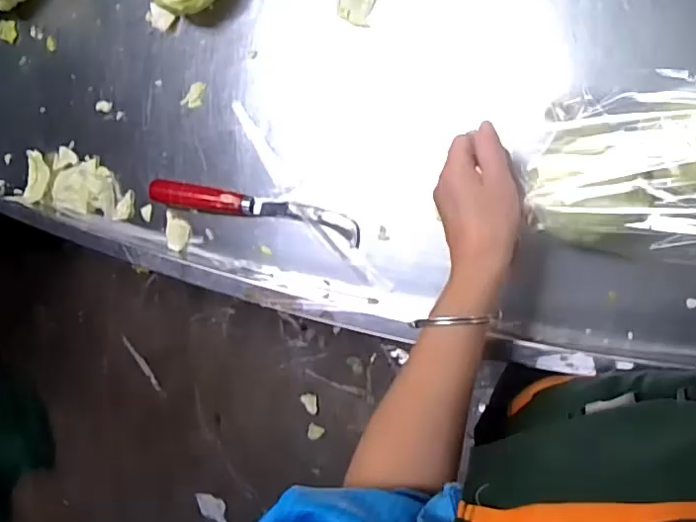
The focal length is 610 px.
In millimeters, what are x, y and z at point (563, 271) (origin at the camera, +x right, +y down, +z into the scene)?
(184, 11, 504)

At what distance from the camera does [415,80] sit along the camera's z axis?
548 mm

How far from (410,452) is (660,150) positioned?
0.887ft

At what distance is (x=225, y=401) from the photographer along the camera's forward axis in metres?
1.62

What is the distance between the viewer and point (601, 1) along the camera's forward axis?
0.48 meters

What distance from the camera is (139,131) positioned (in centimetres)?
66.2

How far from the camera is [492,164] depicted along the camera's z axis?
1.401 feet

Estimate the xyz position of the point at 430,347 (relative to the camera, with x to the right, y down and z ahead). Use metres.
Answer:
(0.053, 0.058, 0.406)

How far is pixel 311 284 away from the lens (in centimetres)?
58.9

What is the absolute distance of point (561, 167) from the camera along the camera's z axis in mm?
425

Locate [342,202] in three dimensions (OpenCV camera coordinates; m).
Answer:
(-0.005, -0.054, 0.573)

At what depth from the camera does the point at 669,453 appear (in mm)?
253

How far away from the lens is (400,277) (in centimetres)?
56.0
